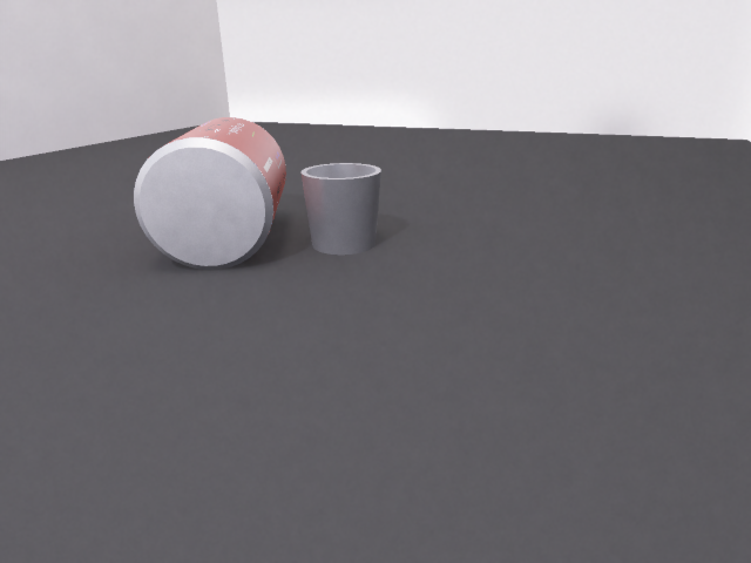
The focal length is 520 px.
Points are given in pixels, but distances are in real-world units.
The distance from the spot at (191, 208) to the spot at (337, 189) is 8.0cm.
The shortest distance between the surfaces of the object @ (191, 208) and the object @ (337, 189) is 1.5cm.
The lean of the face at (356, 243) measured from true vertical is 5°.
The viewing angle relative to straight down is 67°.
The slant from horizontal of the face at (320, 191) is 85°.
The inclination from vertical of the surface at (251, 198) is 0°.
